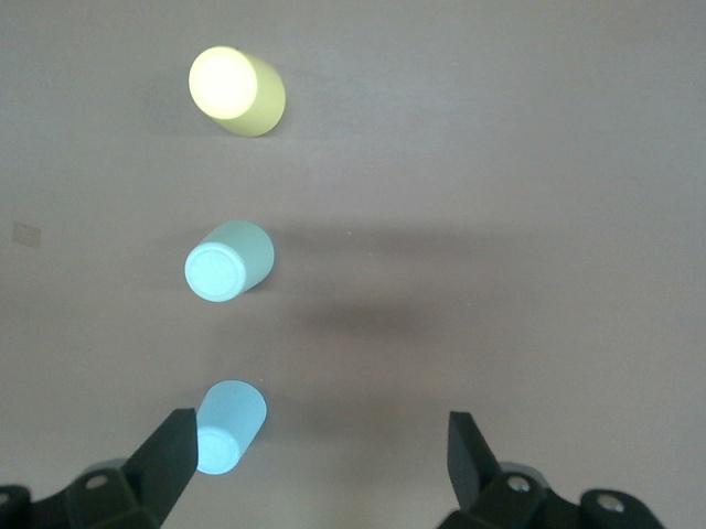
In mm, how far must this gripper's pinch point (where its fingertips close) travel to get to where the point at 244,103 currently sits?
284

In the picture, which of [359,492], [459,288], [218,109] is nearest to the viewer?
[218,109]

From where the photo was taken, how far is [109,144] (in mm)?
440

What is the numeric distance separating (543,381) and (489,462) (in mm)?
431

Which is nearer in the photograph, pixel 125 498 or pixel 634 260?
pixel 125 498

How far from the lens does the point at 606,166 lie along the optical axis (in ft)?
1.440

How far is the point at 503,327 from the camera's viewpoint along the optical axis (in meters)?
0.482

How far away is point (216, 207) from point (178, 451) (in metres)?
0.356

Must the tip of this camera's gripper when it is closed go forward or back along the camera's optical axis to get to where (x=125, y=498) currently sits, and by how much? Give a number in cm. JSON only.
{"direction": "back", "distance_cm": 6.1}

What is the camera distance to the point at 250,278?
0.408 meters

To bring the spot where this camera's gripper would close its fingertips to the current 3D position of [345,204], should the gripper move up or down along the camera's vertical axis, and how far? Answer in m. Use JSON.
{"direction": "up", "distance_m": 0.125}

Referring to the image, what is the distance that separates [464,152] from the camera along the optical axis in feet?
1.437

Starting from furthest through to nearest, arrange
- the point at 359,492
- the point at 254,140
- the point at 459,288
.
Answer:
1. the point at 359,492
2. the point at 459,288
3. the point at 254,140

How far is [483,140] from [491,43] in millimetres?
91

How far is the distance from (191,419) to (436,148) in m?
0.368

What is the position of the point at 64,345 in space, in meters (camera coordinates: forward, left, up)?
(0.495, 0.341, -0.093)

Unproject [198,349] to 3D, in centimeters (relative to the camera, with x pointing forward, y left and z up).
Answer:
(49.4, 18.3, -9.7)

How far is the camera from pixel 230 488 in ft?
1.770

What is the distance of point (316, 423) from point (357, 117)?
0.355 m

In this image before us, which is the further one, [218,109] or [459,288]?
[459,288]

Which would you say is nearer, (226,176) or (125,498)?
(125,498)

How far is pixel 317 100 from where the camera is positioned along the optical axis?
428mm

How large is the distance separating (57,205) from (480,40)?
0.471 meters

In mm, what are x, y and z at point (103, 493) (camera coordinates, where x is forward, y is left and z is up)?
(103, 61, -55)

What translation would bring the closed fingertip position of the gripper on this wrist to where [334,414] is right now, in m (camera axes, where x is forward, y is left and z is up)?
(0.348, 0.014, -0.119)

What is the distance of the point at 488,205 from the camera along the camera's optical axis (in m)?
0.450

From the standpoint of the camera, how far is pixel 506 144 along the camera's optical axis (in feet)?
1.428
